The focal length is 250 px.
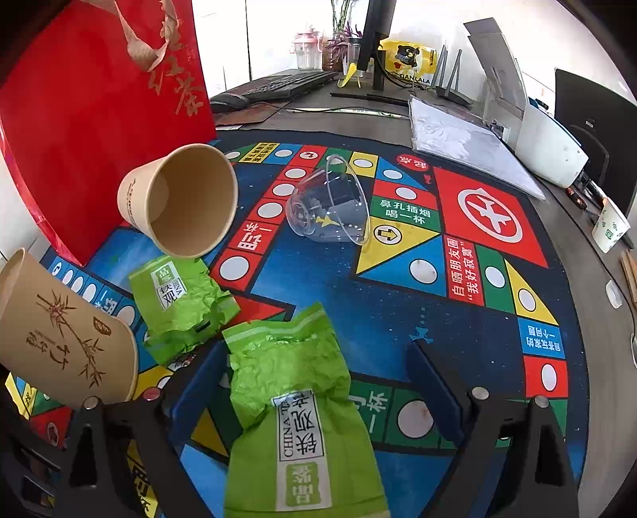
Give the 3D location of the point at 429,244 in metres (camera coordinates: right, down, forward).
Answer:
(0.084, -0.023, 0.164)

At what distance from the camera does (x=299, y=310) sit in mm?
133

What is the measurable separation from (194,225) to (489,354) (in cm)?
21.5

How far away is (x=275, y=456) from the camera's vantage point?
0.067m

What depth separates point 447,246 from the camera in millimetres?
163

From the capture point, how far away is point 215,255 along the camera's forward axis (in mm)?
157

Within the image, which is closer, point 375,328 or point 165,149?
point 375,328

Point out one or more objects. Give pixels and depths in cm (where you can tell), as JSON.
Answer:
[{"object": "keyboard", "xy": [287, 83], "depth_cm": 43.7}, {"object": "white printer", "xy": [549, 147]}, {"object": "small paper cup", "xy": [609, 227]}, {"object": "green tea packet", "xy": [299, 414], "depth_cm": 8.2}, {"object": "red gift bag", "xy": [92, 111]}, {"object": "colourful game mat", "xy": [438, 318], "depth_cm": 12.9}]

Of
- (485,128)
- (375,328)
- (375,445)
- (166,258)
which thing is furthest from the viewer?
(485,128)

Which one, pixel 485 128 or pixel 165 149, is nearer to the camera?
pixel 165 149

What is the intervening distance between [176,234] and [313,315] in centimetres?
12.3

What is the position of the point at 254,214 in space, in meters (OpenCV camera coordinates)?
(-0.046, -0.048, 0.182)

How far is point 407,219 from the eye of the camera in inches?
7.07

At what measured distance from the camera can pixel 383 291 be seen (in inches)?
5.51

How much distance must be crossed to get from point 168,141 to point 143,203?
18.2cm

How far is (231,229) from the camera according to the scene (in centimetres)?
17.3

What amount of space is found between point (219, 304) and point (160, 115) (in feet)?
0.819

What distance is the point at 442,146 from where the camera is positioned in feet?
0.897
